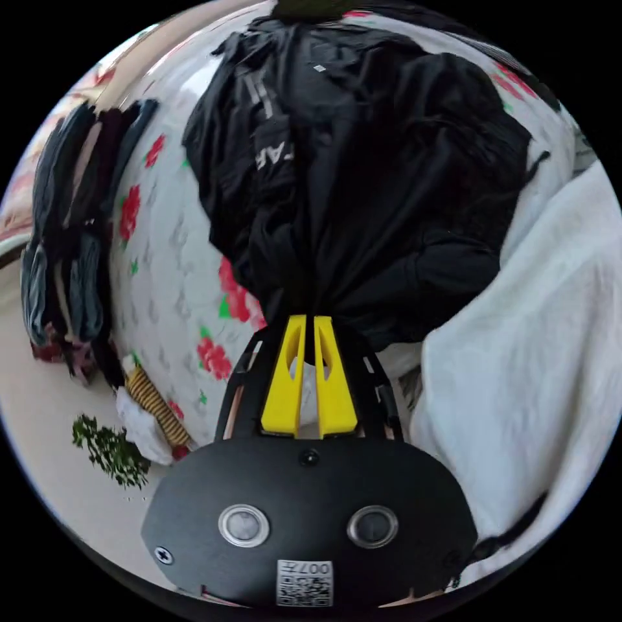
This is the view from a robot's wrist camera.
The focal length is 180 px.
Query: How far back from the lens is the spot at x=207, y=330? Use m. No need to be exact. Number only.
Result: 0.23
